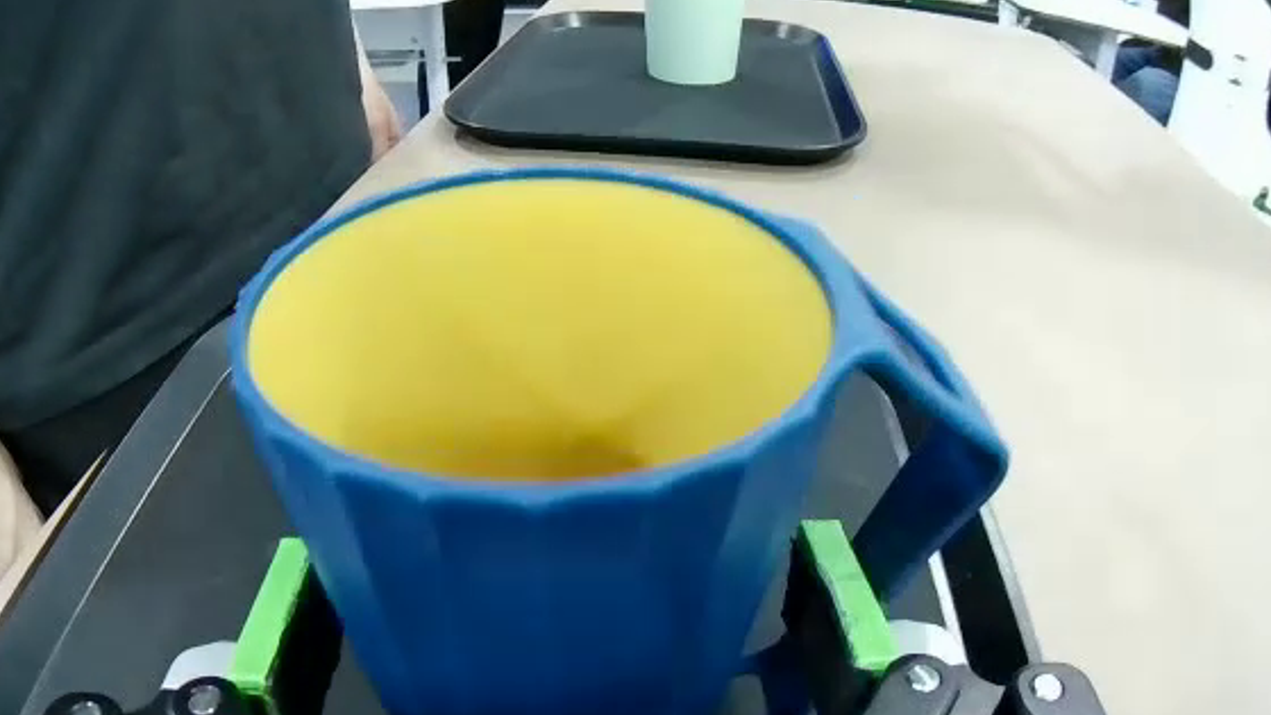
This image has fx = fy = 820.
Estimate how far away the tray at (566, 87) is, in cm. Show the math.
Real span ≈ 26.2 cm
Edges: (472, 74), (853, 97)
Apparent span = √((853 - 472)² + (97 - 74)²) = 382 px
Distance from the camera = focal length × real span / apparent span = 820 × 26.2 / 382 = 56.2 cm
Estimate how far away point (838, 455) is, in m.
0.239
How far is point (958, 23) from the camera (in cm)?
83.4
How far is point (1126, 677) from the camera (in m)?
0.165
